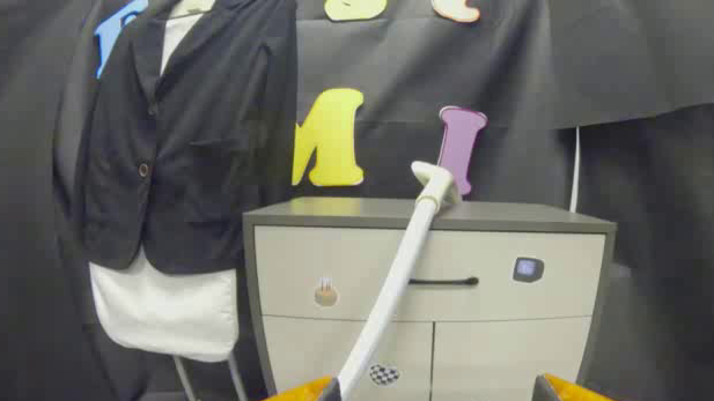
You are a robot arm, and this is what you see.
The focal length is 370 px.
Q: need distance the surface at [418, 60] to the surface at [238, 282]
A: Roughly 0.860 m
Q: Tell me the distance from the viewpoint to the beige cabinet near [502, 324].
A: Roughly 0.459 m
Q: So how far away from us is the dark jacket near [191, 139] in this picture?
A: Roughly 0.613 m
Q: Estimate how far from the lens the white garment near [164, 310] is.
A: Roughly 0.581 m
Q: At what distance from the camera does the surface at [238, 282] appear?
A: Roughly 0.609 m
Q: camera to the surface at [271, 316] distance pls
A: Roughly 0.485 m
Q: What's the depth to the surface at [696, 302]?
A: Roughly 0.500 m
